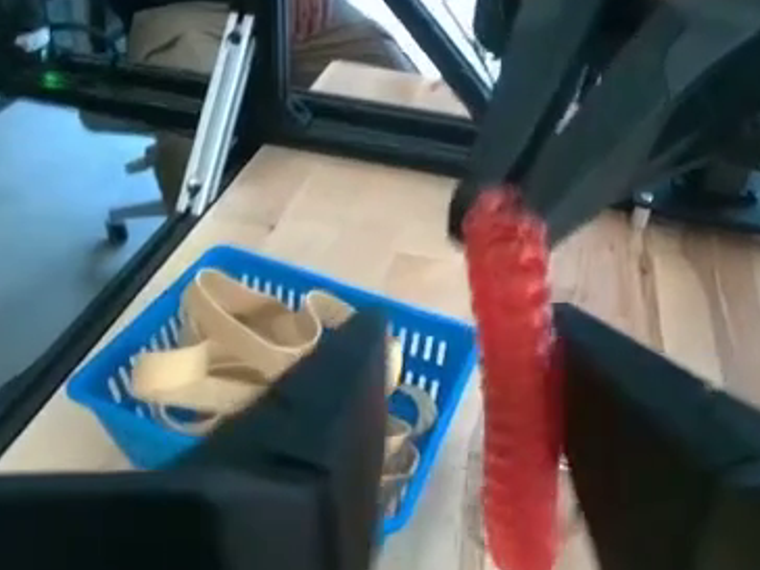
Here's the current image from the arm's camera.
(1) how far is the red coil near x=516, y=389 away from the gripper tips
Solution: Estimated at 0.7 inches.
